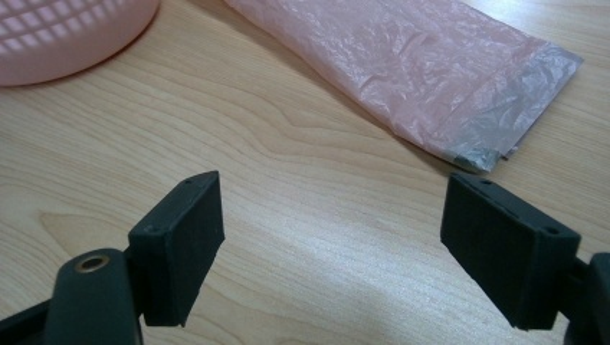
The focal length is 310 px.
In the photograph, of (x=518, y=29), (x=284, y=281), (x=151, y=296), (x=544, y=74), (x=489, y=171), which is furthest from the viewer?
(x=518, y=29)

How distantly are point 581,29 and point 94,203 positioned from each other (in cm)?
37.7

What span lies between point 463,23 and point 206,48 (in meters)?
0.210

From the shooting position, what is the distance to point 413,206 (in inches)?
7.04

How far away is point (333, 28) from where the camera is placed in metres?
0.254

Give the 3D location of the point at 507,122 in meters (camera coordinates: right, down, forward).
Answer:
(0.131, -0.032, 0.201)

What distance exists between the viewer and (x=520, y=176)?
0.190 meters

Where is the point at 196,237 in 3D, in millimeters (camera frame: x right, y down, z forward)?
(-27, 17, 79)

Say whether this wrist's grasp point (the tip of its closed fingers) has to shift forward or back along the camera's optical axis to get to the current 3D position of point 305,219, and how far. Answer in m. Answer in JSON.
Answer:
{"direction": "forward", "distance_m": 0.064}

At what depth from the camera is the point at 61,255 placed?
0.543 ft

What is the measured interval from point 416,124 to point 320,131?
62mm

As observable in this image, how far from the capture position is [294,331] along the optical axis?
0.486 ft

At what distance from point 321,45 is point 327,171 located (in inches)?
4.28

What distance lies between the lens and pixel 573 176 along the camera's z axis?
0.620 ft

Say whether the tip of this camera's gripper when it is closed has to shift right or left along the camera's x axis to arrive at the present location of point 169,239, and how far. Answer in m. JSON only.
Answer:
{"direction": "left", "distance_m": 0.037}

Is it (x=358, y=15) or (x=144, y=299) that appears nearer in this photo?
(x=144, y=299)

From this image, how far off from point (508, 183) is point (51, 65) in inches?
12.41

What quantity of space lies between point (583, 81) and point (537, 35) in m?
0.052

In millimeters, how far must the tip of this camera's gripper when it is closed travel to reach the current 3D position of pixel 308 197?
72

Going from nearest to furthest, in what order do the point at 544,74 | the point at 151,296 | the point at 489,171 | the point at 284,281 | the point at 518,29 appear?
the point at 151,296 → the point at 284,281 → the point at 489,171 → the point at 544,74 → the point at 518,29

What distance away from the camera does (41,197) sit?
183mm

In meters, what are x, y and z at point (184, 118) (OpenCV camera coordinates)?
(-0.082, -0.036, 0.213)

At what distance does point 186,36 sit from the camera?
258mm

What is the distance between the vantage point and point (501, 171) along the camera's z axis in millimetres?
192

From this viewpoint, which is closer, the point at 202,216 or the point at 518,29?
the point at 202,216

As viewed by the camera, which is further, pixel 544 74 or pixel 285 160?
pixel 544 74

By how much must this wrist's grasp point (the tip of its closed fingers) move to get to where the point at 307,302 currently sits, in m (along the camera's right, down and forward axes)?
(-0.007, 0.058, 0.042)
